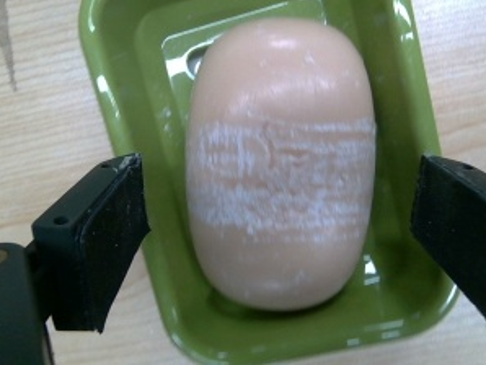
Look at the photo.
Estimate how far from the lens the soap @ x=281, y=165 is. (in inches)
3.3 inches
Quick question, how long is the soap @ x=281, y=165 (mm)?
84 millimetres
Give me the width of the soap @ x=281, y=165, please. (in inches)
1.9 inches
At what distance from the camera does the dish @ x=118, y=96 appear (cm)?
11.1 centimetres
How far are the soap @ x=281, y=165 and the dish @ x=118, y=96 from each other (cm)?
5.9 centimetres
